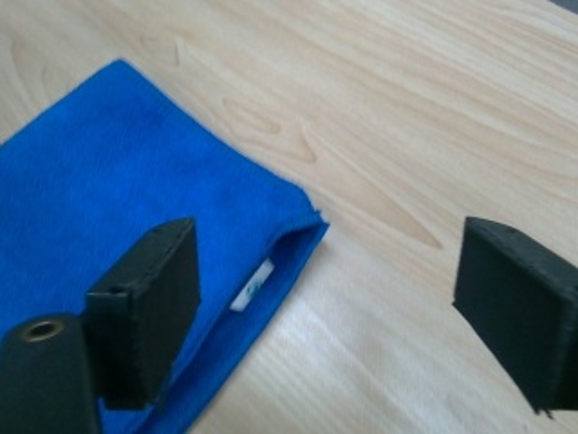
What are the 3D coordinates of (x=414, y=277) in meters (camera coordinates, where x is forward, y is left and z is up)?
(0.170, -0.055, -0.026)

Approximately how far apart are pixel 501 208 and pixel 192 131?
153 millimetres

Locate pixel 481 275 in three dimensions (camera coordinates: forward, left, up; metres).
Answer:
(0.078, -0.039, -0.012)

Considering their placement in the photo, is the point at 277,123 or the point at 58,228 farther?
the point at 277,123

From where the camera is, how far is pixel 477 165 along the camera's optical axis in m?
0.194

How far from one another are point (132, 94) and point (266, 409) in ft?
0.507

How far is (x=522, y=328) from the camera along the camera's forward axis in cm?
7.0

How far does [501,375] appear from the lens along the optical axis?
154 millimetres

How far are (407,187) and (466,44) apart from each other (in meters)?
0.107

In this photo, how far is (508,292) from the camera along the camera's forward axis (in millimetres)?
72

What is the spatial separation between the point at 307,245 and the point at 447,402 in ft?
0.267

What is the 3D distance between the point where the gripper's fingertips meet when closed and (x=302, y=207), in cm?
6.1

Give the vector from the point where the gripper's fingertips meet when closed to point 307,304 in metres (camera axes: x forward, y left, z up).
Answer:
(0.053, 0.003, -0.031)

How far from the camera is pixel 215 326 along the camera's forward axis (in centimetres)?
15.8

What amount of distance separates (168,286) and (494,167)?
0.572 ft

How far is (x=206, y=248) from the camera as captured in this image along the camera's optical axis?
0.570 feet

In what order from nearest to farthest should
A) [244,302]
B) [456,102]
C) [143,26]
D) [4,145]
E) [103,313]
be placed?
1. [103,313]
2. [244,302]
3. [4,145]
4. [456,102]
5. [143,26]

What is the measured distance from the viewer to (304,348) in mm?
159

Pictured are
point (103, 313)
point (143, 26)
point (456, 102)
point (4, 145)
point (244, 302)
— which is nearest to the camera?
point (103, 313)

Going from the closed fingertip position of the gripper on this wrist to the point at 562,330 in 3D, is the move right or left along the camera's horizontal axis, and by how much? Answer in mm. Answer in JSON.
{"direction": "right", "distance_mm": 34}

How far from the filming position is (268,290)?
0.162m

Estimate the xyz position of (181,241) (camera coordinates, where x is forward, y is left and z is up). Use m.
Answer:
(0.087, 0.024, -0.005)

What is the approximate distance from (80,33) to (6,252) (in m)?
0.138

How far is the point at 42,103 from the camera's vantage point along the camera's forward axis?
0.691 ft

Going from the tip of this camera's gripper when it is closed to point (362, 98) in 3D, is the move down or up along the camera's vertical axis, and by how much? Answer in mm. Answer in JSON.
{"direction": "up", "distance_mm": 70}

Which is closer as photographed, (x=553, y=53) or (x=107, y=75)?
(x=107, y=75)

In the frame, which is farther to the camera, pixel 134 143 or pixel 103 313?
pixel 134 143
